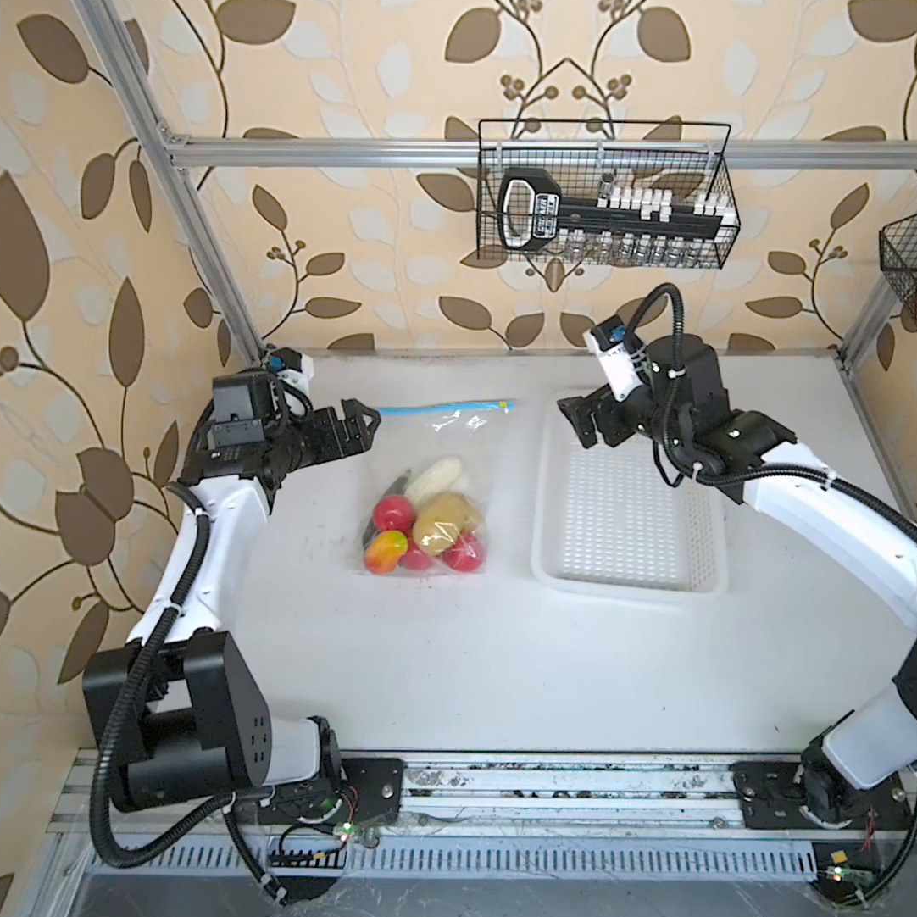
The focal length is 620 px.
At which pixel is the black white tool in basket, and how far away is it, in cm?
(533, 212), 84.9 cm
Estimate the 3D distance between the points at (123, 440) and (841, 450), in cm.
113.7
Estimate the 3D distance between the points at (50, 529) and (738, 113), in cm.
105.4
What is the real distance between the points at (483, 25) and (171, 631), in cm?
78.9
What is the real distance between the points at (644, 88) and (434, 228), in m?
0.385
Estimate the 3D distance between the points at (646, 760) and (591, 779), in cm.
7.4
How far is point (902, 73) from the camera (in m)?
0.855
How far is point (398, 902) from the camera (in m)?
0.688
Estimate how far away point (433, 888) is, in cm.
69.5
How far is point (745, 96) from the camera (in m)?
0.880
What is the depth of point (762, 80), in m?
0.866
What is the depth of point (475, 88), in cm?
87.4
